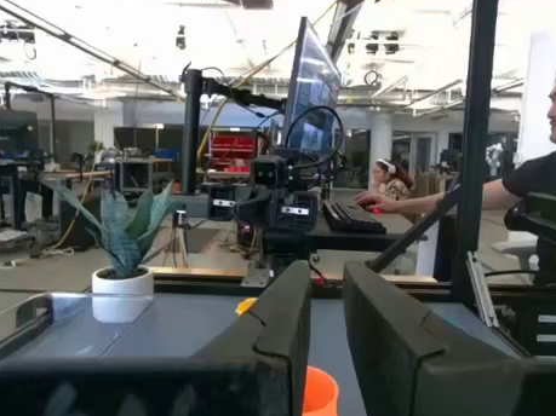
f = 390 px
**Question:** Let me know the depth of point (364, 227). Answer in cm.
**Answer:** It's 113 cm away.

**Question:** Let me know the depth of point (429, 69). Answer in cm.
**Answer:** It's 444 cm away.

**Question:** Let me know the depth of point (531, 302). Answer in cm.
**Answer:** It's 75 cm away.

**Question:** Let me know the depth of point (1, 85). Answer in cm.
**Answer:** It's 495 cm away.

